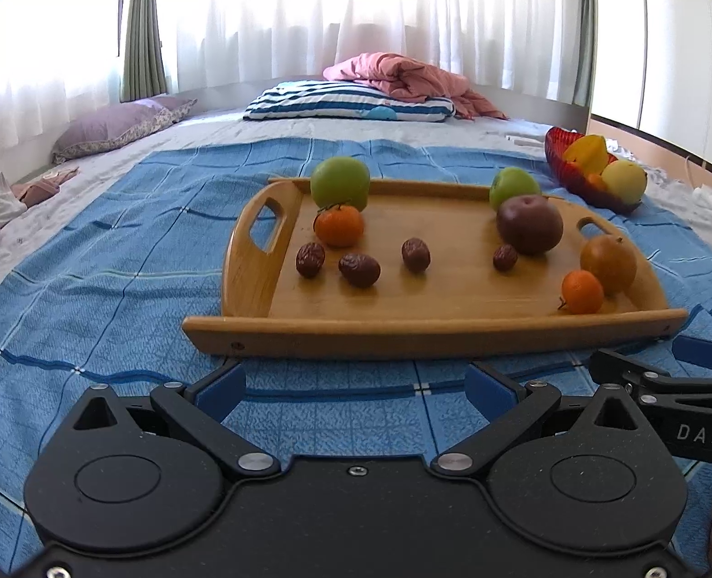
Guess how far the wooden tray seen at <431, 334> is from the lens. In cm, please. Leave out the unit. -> 17.2
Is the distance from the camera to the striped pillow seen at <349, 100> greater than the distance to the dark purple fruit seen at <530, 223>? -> Yes.
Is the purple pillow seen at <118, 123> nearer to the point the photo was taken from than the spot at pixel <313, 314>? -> No.
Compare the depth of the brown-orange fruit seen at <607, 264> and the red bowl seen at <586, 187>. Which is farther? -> red bowl
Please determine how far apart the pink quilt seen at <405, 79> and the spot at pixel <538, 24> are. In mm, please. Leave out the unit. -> 1046
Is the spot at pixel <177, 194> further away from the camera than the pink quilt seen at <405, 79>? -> No.
